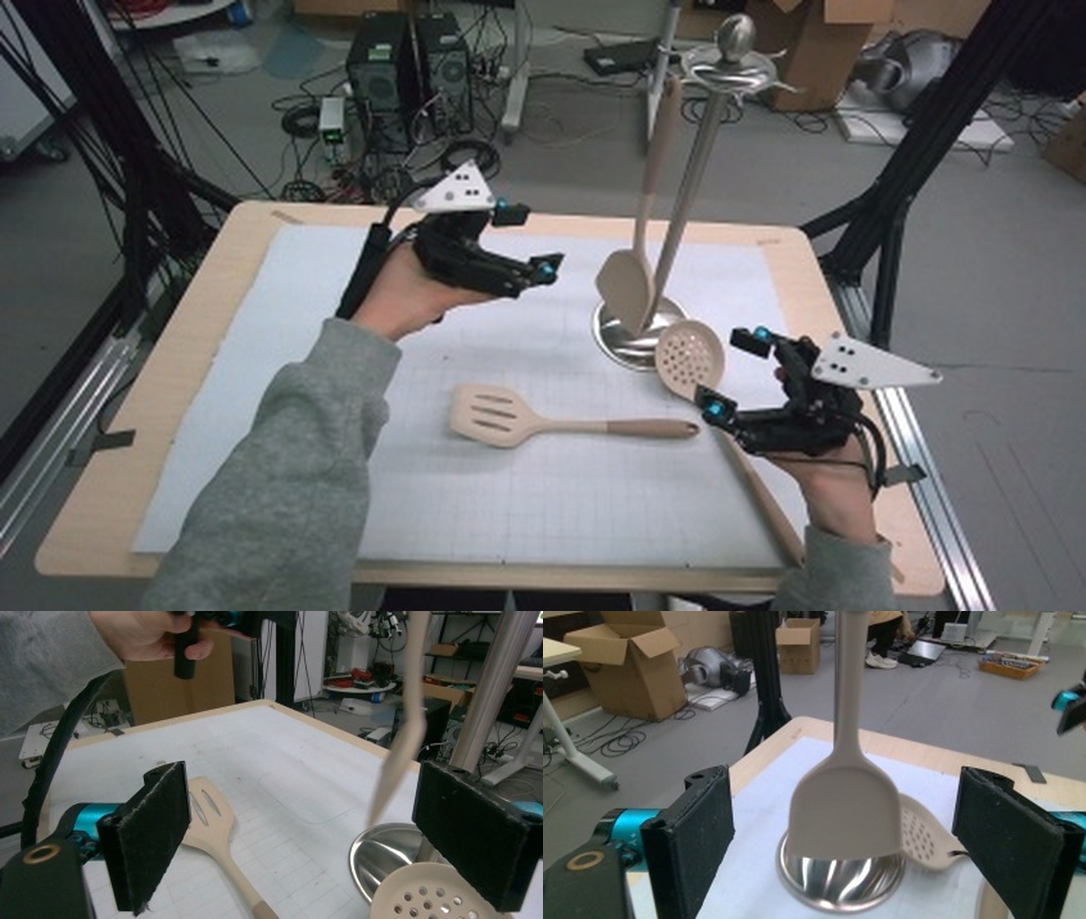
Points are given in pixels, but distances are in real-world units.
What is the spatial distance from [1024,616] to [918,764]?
412.4 cm

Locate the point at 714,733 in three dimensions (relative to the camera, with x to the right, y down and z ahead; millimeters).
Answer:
(-599, -187, 1896)

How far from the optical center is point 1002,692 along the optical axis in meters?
2.293

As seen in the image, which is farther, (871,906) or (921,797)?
(921,797)

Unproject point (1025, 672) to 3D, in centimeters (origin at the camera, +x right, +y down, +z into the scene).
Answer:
(161.9, -70.7, 241.5)

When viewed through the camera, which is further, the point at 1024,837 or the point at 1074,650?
the point at 1074,650

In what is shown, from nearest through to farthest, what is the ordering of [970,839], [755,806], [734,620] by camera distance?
[970,839]
[755,806]
[734,620]

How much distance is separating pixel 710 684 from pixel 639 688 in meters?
0.532

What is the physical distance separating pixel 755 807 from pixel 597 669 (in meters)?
2.044

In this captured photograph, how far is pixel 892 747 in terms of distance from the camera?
1.910 feet

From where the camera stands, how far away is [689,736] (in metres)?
1.873

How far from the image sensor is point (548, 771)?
1626 millimetres

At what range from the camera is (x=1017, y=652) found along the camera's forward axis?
2949 millimetres

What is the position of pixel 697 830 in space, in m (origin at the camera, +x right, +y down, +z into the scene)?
(-0.028, 0.016, 0.076)

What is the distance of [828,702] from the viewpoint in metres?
2.186

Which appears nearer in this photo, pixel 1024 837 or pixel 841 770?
pixel 1024 837

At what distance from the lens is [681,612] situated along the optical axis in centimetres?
250.1

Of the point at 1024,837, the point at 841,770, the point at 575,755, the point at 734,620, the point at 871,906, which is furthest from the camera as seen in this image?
the point at 734,620

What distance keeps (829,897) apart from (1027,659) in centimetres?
313.2

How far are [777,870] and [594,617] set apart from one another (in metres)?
2.431

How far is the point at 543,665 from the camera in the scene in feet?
3.566

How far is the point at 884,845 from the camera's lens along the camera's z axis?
0.270 meters

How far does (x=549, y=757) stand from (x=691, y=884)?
219.9cm
